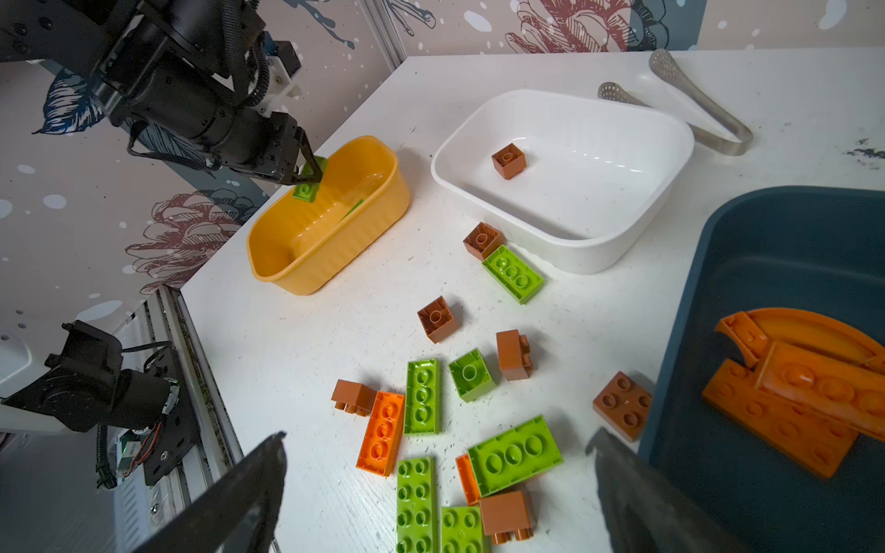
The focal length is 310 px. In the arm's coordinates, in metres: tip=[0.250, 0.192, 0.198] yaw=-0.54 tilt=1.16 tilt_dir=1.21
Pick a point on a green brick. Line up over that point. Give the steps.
Green brick: at (521, 452)
Going straight down, the gripper lands at: (530, 492)
Gap right in the picture ≈ 0.000 m
Gap up in the picture ≈ 0.022 m
Picture right, in the arm's axes = (cos(yaw), sin(yaw)) = (cos(-0.54), sin(-0.54)) = (0.858, -0.514)
Picture up, in the arm's axes = (-sin(yaw), cos(yaw)) = (0.514, 0.858)
Move = gap right × picture right + gap up × picture up = 0.000 × (0.858, -0.514) + 0.022 × (0.514, 0.858) = (0.011, 0.019) m
Target = tip + move = (0.250, 0.192) + (0.011, 0.019) = (0.261, 0.211) m
Distance to move = √(0.011² + 0.019²) = 0.022 m
Already lined up (within 0.02 m)? 0.022 ≥ 0.02, so no
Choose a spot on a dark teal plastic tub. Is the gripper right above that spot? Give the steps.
Dark teal plastic tub: at (791, 246)
Going straight down, the gripper lands at: (530, 492)
Gap right in the picture ≈ 0.221 m
Gap up in the picture ≈ 0.136 m
Picture right, in the arm's axes = (cos(yaw), sin(yaw)) = (cos(-0.54), sin(-0.54)) = (0.858, -0.514)
Picture up, in the arm's axes = (-sin(yaw), cos(yaw)) = (0.514, 0.858)
Move = gap right × picture right + gap up × picture up = 0.221 × (0.858, -0.514) + 0.136 × (0.514, 0.858) = (0.260, 0.003) m
Target = tip + move = (0.250, 0.192) + (0.260, 0.003) = (0.510, 0.195) m
Distance to move = √(0.260² + 0.003²) = 0.260 m
Lined up (within 0.02 m)? 0.260 ≥ 0.02, so no
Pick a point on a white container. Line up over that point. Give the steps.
White container: at (606, 152)
Going straight down, the gripper lands at: (530, 492)
Gap right in the picture ≈ 0.140 m
Gap up in the picture ≈ 0.295 m
Picture right, in the arm's axes = (cos(yaw), sin(yaw)) = (cos(-0.54), sin(-0.54)) = (0.858, -0.514)
Picture up, in the arm's axes = (-sin(yaw), cos(yaw)) = (0.514, 0.858)
Move = gap right × picture right + gap up × picture up = 0.140 × (0.858, -0.514) + 0.295 × (0.514, 0.858) = (0.272, 0.181) m
Target = tip + move = (0.250, 0.192) + (0.272, 0.181) = (0.522, 0.373) m
Distance to move = √(0.272² + 0.181²) = 0.327 m
Already lined up (within 0.02 m)? 0.327 ≥ 0.02, so no
